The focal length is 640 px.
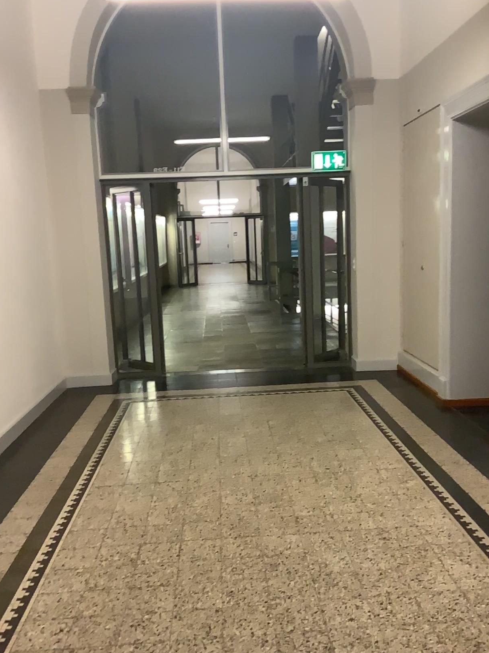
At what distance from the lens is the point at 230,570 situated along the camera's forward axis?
2.91m

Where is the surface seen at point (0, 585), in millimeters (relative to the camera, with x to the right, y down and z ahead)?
(-1065, 1131, 2828)

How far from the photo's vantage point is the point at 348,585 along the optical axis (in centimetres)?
274

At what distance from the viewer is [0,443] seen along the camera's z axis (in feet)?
15.2

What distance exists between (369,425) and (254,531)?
190cm

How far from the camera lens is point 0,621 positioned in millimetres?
2593

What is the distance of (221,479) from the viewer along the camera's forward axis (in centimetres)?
399

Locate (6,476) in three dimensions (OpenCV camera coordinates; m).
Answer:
(-1.53, 0.97, 4.16)

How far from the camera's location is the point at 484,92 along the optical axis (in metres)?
4.31

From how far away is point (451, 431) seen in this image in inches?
184

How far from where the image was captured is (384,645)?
2338 mm

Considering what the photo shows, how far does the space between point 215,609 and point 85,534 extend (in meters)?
1.00

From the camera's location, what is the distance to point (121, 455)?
175 inches

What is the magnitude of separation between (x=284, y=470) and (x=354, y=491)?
21.0 inches

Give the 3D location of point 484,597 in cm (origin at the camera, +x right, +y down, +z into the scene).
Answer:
(98, 110, 261)
